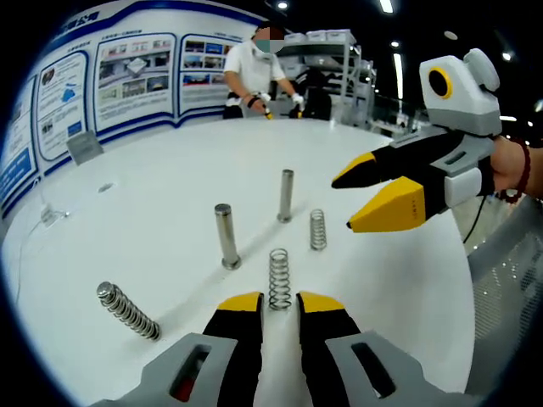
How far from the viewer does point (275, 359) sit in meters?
0.083

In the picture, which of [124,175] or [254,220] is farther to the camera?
[124,175]

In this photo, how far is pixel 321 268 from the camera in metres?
0.149

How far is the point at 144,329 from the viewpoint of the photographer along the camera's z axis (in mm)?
72

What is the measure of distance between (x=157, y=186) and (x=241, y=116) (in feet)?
3.980

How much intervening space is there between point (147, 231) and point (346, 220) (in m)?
0.242

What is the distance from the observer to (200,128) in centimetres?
79.3

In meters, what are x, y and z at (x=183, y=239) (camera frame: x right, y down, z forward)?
(-0.096, 0.033, 0.166)

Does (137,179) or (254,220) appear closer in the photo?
(254,220)

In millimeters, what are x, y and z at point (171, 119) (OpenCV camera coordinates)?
(-1241, -1055, 1681)

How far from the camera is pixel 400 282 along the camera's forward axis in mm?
130

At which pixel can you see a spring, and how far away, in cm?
[278,278], 13.9 cm

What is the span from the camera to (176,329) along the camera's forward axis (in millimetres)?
90

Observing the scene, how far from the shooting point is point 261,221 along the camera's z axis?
0.200 m

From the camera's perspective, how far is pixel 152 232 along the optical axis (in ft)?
0.554

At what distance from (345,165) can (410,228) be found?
335 millimetres

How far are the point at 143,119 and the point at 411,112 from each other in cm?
546.8

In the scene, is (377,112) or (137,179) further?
(377,112)
